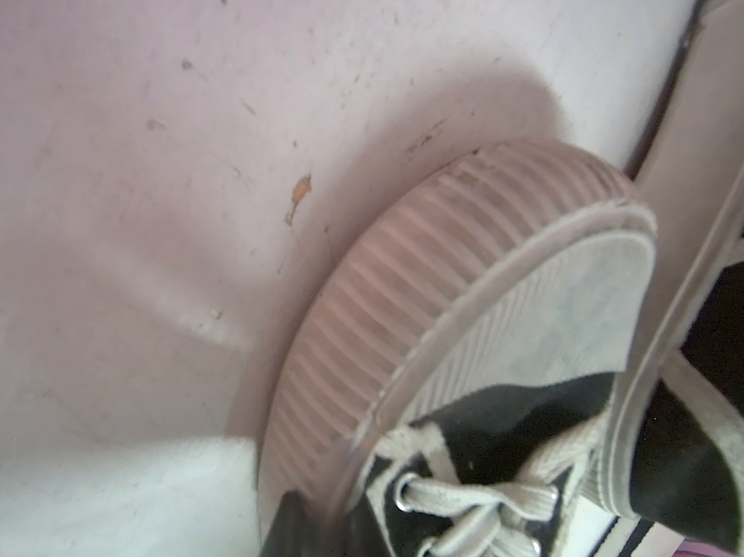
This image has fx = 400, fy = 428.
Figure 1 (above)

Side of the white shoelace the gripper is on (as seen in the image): left
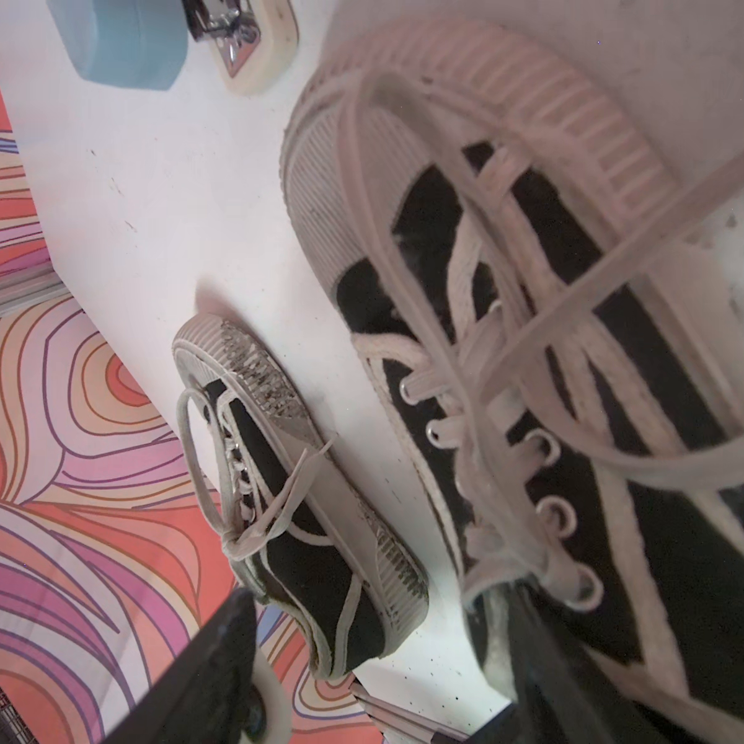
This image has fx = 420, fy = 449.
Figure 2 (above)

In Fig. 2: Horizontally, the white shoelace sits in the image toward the left.
